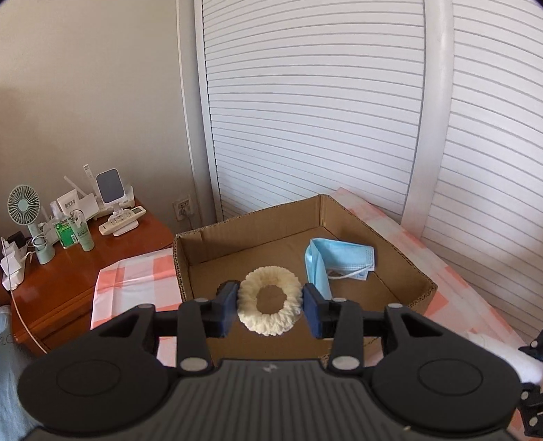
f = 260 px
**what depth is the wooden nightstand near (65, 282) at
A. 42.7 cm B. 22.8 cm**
A.

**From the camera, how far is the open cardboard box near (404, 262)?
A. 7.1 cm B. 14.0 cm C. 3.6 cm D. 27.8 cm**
D.

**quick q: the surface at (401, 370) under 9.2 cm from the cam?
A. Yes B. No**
A.

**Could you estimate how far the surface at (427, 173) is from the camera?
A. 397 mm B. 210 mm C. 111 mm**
A.

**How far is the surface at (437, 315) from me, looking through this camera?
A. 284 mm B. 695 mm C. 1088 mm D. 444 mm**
A.

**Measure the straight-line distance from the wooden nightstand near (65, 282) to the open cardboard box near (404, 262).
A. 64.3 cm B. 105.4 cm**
A.

